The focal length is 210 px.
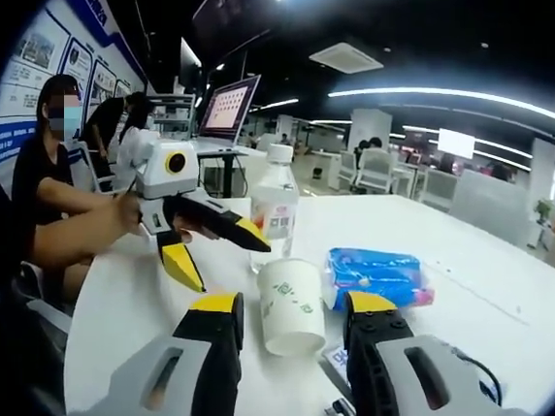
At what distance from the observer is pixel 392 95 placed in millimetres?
3771

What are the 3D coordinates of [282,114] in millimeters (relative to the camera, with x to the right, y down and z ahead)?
(115, -2429, 5020)

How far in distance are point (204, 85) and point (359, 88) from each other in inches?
153.37

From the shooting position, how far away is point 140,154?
0.648 feet

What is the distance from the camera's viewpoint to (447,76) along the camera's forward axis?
1946mm

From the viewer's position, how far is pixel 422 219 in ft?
1.972

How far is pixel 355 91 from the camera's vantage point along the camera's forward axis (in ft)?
12.805

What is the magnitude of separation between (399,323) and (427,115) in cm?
555.2

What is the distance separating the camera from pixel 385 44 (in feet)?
6.185

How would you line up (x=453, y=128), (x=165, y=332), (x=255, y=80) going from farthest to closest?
(x=453, y=128), (x=255, y=80), (x=165, y=332)

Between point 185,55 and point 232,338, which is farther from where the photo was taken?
point 185,55

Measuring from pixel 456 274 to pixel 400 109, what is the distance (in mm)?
5347

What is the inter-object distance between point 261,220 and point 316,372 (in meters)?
0.178

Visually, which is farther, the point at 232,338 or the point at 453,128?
the point at 453,128

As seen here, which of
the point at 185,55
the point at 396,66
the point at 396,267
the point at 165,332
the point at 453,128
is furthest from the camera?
the point at 453,128

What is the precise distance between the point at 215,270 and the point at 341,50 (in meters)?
3.173

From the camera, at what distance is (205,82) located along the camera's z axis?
134.4 centimetres

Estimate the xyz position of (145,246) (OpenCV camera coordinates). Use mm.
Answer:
(-228, 67, 298)

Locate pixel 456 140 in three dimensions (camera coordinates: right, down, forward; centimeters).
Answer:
(256.1, -97.3, 202.3)

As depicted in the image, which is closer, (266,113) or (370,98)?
(370,98)

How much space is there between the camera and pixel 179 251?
13.9cm

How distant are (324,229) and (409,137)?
3327 millimetres

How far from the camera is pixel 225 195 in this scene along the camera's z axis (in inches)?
31.83
